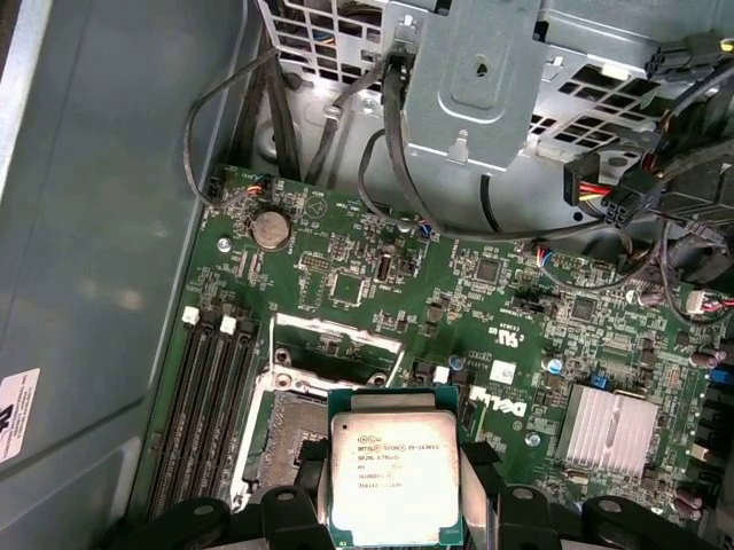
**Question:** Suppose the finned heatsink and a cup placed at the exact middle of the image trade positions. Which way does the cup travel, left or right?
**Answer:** right

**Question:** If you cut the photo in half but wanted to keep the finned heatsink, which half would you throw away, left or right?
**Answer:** left

